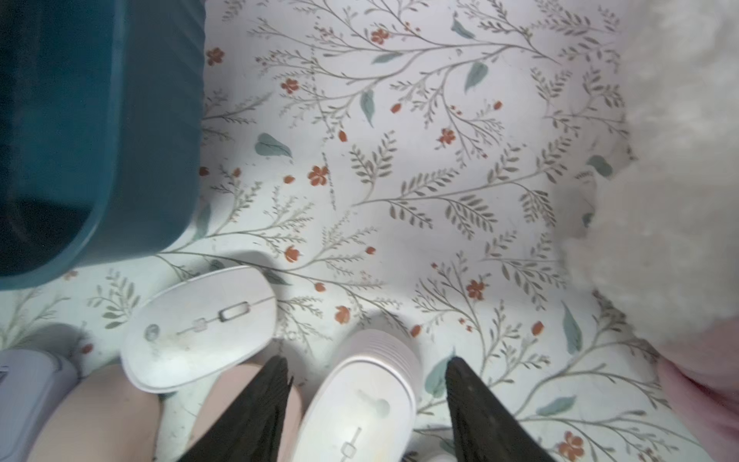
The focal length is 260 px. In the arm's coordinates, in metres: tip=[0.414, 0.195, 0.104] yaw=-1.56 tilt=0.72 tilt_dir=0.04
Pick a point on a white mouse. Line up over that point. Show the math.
White mouse: at (206, 323)
Spot straight below the gripper: (371, 345)
Gap right in the picture ≈ -0.100 m
Gap up in the picture ≈ 0.011 m
Picture right, in the arm's axes = (cos(yaw), sin(yaw)) = (cos(-1.56), sin(-1.56)) = (0.011, -1.000)
Picture up, in the arm's axes = (-sin(yaw), cos(yaw)) = (1.000, 0.011)
Move = gap right · picture right + gap up · picture up = -0.100 · (0.011, -1.000) + 0.011 · (1.000, 0.011) = (0.010, 0.100) m
Target = tip + move = (0.414, 0.195) + (0.010, 0.100) = (0.424, 0.295) m
Length of the move = √(0.010² + 0.100²) = 0.100 m
Lined up before moving (within 0.02 m)? 0.100 ≥ 0.02, so no
